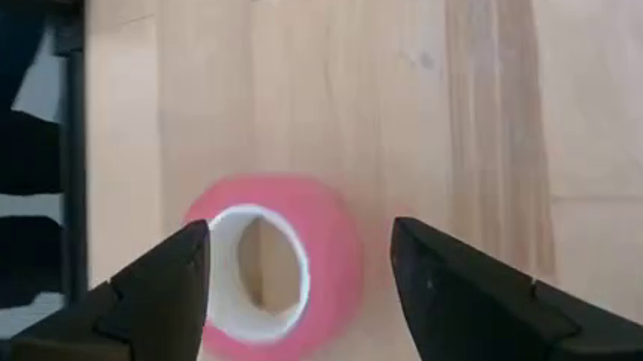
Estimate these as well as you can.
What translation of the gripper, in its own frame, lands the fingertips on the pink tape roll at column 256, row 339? 0.9 centimeters left, 5.0 centimeters down, 2.5 centimeters forward
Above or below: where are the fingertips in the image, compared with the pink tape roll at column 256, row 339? above
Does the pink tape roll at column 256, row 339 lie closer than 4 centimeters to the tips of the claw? no
